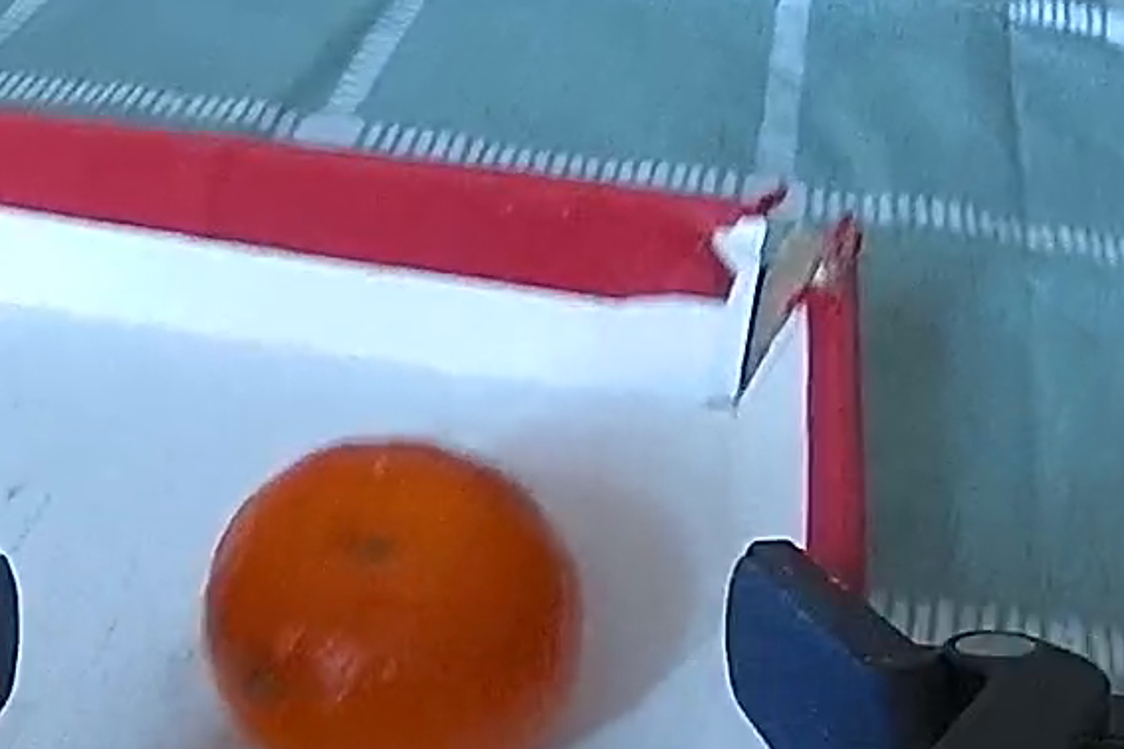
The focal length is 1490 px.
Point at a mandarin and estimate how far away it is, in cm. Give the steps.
Location: (393, 597)
Endpoints: (205, 622), (577, 622)
Size in the image = 577 - 205 = 372 px
Physical size ~ 4.2 cm
Distance = focal length * physical size / size in the image = 1490 * 4.2 / 372 = 16.8 cm
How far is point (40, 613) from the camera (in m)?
0.191
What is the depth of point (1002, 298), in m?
0.252
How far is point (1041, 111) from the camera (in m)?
0.306
